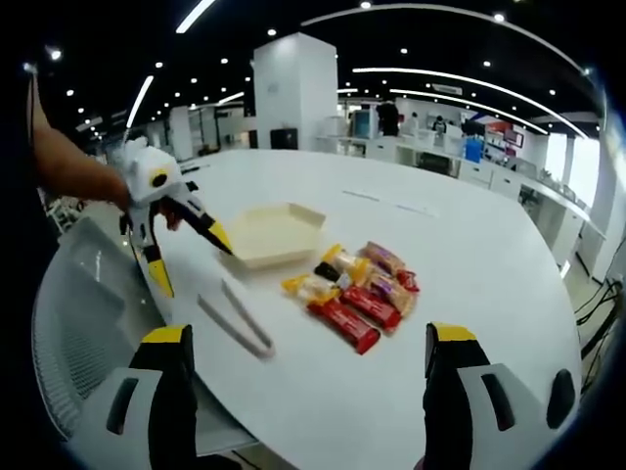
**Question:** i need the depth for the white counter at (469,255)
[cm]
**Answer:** 33.6 centimetres

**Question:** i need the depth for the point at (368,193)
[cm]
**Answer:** 62.9 centimetres

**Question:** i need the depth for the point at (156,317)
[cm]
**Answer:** 24.0 centimetres

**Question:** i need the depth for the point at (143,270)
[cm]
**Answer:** 32.2 centimetres

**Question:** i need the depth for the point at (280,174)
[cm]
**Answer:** 85.8 centimetres

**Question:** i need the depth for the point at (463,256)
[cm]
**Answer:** 33.5 centimetres

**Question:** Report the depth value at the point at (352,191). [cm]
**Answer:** 64.7 centimetres

